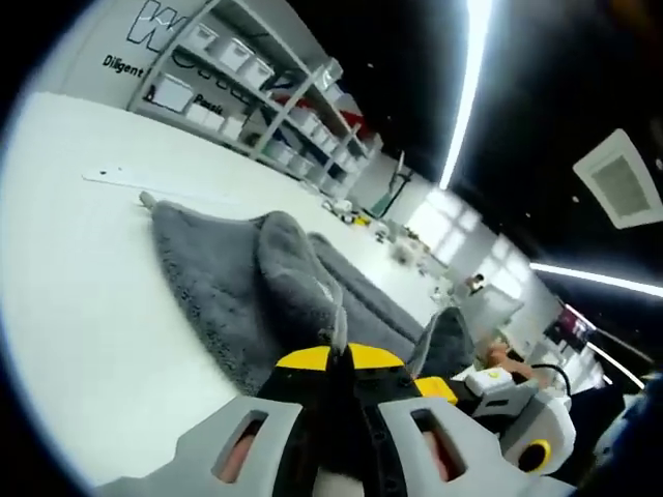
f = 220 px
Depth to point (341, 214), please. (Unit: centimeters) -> 108.5 centimeters
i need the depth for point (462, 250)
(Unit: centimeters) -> 555.3 centimeters
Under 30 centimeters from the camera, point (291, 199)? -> no
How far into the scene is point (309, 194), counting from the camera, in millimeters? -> 1168 millimeters
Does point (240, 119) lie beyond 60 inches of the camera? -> yes
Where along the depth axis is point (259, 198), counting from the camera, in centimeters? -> 48.5 centimeters
